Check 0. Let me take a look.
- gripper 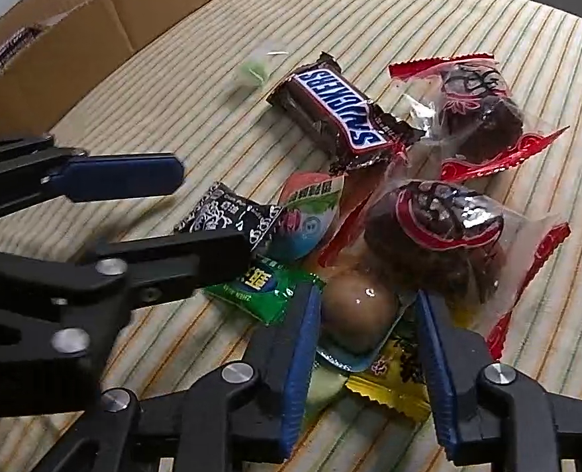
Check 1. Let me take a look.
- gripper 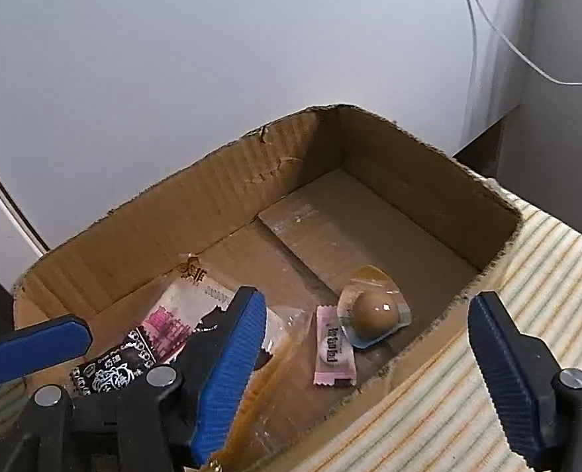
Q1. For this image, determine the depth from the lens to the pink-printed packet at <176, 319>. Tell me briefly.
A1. Estimated at 20.4 cm.

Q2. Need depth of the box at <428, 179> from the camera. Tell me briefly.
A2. About 23.9 cm.

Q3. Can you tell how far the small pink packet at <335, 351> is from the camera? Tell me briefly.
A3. Roughly 21.5 cm from the viewpoint.

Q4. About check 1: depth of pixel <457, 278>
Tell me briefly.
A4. 23.2 cm or so.

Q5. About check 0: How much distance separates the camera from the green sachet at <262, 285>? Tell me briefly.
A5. Depth: 14.3 cm.

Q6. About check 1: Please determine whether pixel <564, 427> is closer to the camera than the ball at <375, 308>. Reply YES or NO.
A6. YES.

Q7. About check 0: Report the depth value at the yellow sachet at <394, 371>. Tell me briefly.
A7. The yellow sachet at <394, 371> sits about 11.3 cm away.

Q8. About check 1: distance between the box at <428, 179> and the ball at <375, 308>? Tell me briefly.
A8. 8.8 cm or so.

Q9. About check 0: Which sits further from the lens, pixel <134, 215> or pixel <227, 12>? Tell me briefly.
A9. Pixel <227, 12>, by depth.

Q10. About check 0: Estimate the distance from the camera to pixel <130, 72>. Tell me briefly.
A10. It's 25.8 cm away.

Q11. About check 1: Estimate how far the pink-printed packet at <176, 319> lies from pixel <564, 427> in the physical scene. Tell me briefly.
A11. Estimated: 18.3 cm.

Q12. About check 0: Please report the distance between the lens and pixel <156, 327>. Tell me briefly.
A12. I'd say 15.1 cm.

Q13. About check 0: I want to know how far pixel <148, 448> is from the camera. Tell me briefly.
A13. Roughly 7.2 cm from the viewpoint.

